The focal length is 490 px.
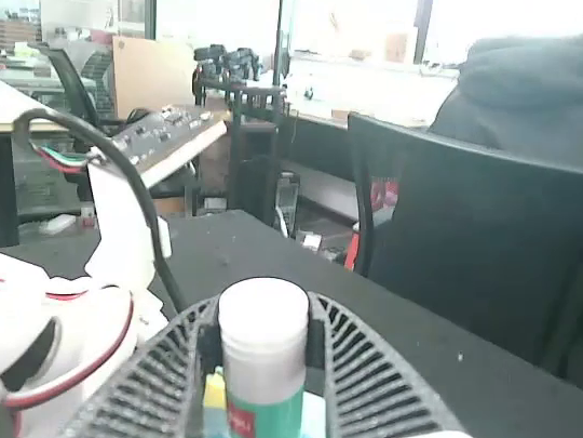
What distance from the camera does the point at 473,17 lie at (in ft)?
7.67

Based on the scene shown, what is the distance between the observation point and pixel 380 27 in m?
2.58

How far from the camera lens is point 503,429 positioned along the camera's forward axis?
36.9 cm

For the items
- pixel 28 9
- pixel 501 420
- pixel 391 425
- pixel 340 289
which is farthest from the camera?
pixel 28 9

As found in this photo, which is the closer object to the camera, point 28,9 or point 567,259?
point 567,259

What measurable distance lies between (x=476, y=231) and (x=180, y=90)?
5.514ft

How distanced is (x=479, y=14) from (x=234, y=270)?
2240mm

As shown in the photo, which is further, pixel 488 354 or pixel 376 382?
pixel 488 354

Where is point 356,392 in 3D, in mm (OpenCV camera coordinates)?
(12, 33, 92)

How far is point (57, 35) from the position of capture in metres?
2.56

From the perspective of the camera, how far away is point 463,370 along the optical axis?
0.43m

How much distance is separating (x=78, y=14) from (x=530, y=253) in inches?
105.12

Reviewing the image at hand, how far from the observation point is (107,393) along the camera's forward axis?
90mm

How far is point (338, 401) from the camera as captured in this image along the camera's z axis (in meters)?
0.09

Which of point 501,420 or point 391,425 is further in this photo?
point 501,420

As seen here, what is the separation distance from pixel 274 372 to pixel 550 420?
0.35 metres

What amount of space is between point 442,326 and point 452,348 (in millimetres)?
36

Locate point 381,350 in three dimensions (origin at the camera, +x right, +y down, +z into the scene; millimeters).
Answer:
(19, 27, 101)

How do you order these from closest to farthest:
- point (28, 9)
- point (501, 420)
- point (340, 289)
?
point (501, 420)
point (340, 289)
point (28, 9)

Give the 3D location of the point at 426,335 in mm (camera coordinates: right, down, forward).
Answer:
(131, 112, 472)

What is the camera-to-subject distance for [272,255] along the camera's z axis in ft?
1.99

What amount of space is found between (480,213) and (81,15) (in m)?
2.61

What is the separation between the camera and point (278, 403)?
12.4cm
